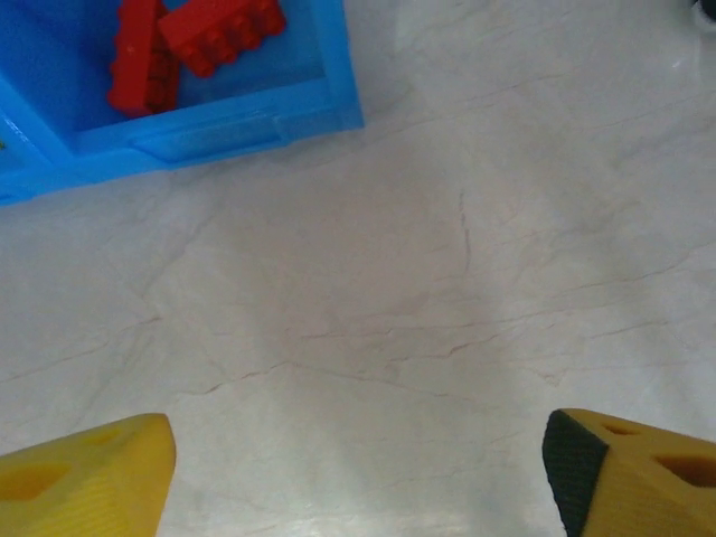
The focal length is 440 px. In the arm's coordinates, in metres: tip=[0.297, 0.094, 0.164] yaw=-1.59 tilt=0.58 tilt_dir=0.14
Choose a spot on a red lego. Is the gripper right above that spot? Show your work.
Red lego: pixel (145, 67)
Spot straight below the gripper: (388, 364)
Gap right in the picture: about -0.124 m
Gap up in the picture: about 0.161 m
Picture right, in the arm's axes = (cos(yaw), sin(yaw)) = (cos(-1.59), sin(-1.59)) = (-0.019, -1.000)
Picture up, in the arm's axes = (-sin(yaw), cos(yaw)) = (1.000, -0.019)
Move = gap right * picture right + gap up * picture up = -0.124 * (-0.019, -1.000) + 0.161 * (1.000, -0.019) = (0.163, 0.121) m
Target = tip + move = (0.297, 0.094) + (0.163, 0.121) = (0.460, 0.215) m
Length of the move = sqrt(0.163^2 + 0.121^2) = 0.203 m
Lined up (within 0.02 m)? 0.203 >= 0.02, so no
